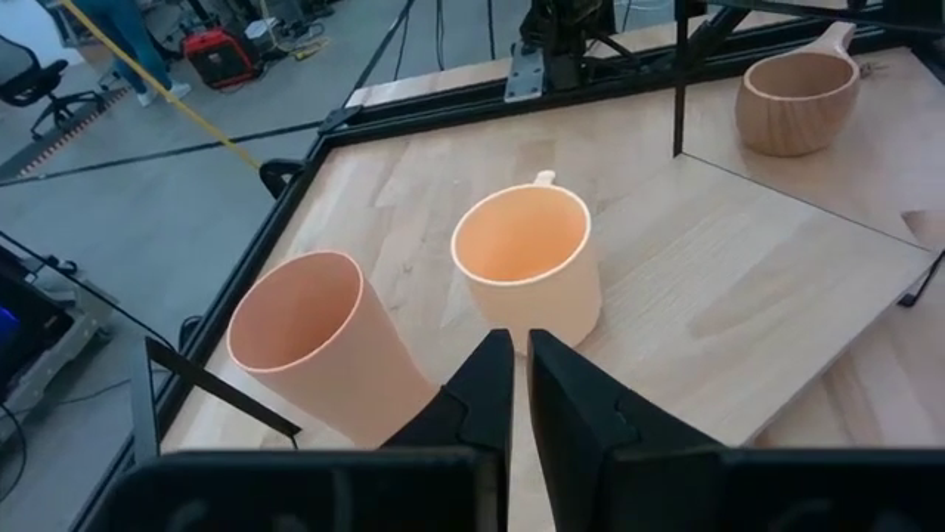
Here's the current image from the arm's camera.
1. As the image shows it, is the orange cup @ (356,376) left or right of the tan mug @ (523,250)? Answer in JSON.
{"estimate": "left"}
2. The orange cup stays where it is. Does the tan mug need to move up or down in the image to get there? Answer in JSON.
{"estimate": "down"}
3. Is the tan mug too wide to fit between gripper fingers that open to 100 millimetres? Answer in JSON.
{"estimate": false}
